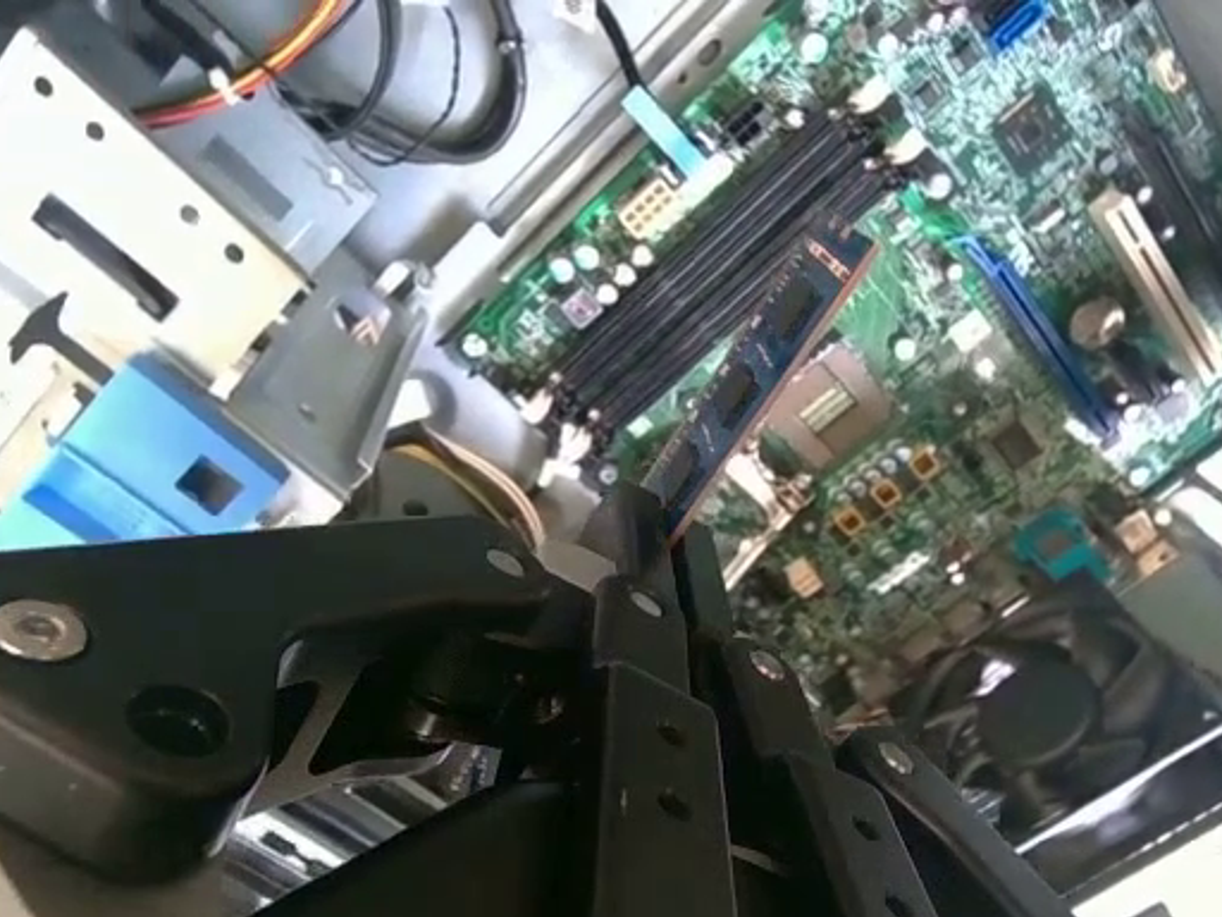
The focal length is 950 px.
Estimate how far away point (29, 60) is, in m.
0.167
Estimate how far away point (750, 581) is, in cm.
40.4
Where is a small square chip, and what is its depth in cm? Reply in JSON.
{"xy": [1034, 130], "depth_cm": 31.9}
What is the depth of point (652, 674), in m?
0.102
